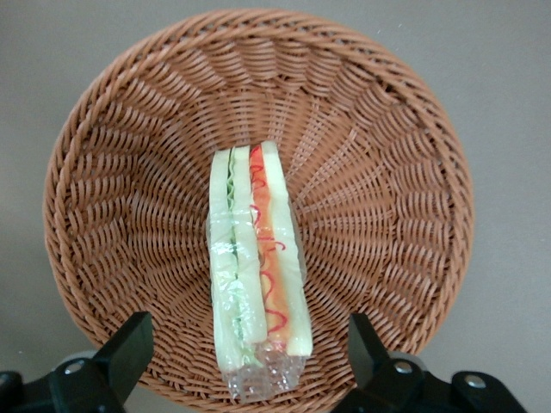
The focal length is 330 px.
the point at (40,175) z distance from camera (cm): 28
range to the point at (461,305) (cm): 30
depth of the point at (386,14) (cm): 25
the point at (247,376) z distance from camera (cm): 17
the point at (299,218) camera distance (cm): 27
